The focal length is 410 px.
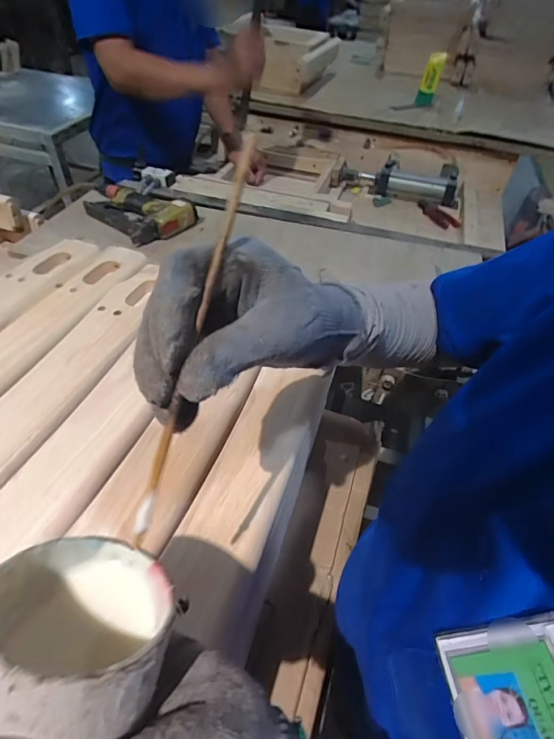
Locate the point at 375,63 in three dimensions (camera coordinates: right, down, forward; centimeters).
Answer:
(37.0, -114.5, 153.2)

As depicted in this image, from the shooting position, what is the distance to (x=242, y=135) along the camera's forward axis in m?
1.263

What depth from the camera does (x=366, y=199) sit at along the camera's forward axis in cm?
119.0

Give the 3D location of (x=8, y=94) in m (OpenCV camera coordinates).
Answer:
(-1.409, -1.439, 2.143)

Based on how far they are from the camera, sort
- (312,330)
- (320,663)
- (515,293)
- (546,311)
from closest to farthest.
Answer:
1. (312,330)
2. (546,311)
3. (515,293)
4. (320,663)

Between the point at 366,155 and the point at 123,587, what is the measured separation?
1.327 metres

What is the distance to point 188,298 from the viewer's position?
0.572 feet

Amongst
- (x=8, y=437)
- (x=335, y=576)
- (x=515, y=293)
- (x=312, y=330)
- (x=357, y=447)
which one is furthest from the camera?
(x=357, y=447)

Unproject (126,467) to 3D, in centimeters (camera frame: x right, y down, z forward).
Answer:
(-12.6, 8.2, 34.2)

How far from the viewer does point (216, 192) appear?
3.408 feet

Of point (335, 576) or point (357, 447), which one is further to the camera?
point (357, 447)

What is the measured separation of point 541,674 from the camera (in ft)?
0.567

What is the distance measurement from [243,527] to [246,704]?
5.26 inches

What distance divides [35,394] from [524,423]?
41.7 centimetres

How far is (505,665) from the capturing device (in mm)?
185

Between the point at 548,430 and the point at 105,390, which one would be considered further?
the point at 105,390

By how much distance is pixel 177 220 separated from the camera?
2.487 feet

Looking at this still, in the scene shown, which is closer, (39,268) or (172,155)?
(39,268)

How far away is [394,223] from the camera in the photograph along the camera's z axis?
115.8cm

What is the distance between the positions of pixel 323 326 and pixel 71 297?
1.337ft

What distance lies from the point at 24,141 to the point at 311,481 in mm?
2147

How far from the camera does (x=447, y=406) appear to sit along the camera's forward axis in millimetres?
297

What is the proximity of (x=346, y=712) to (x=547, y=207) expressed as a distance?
57.05 inches
